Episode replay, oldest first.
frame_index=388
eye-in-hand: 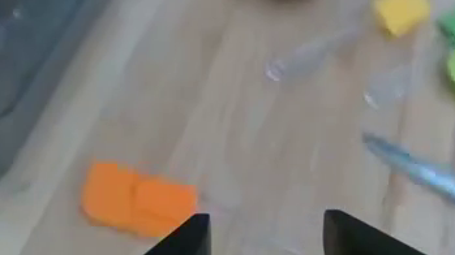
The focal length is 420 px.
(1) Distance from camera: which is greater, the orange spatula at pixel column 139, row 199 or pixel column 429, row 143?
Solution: Pixel column 429, row 143.
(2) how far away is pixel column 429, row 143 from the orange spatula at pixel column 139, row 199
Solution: Approximately 209 millimeters.
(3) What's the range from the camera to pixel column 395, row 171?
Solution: Approximately 283 millimeters.
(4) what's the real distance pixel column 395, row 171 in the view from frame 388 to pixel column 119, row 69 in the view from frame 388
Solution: Approximately 190 millimeters.
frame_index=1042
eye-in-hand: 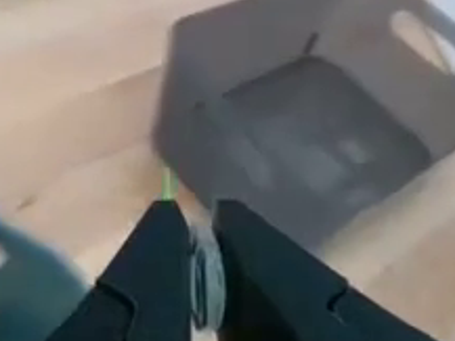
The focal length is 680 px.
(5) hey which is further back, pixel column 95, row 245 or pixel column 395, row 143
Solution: Pixel column 395, row 143.
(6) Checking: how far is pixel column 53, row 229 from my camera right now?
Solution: Approximately 350 millimeters.
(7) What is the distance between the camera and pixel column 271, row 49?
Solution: Approximately 470 millimeters.
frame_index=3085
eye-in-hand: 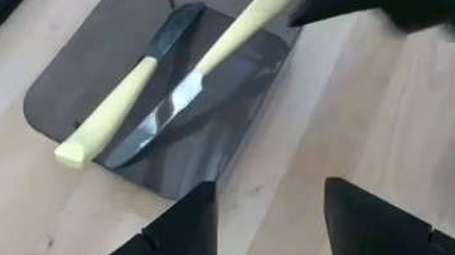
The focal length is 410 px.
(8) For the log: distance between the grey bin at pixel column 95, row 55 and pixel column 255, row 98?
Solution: Approximately 132 millimeters.
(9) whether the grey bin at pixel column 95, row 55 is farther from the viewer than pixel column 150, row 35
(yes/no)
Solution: No.
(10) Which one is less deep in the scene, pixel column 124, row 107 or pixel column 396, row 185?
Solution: Pixel column 124, row 107.
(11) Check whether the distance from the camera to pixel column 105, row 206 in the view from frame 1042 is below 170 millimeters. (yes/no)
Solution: No.
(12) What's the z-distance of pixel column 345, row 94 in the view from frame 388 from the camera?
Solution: Approximately 293 millimeters.
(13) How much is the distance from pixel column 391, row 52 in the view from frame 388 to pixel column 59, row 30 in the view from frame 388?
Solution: Approximately 234 millimeters.
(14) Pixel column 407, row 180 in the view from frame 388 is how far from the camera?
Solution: Approximately 284 millimeters.
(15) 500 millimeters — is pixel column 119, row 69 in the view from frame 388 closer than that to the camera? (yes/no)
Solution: Yes.
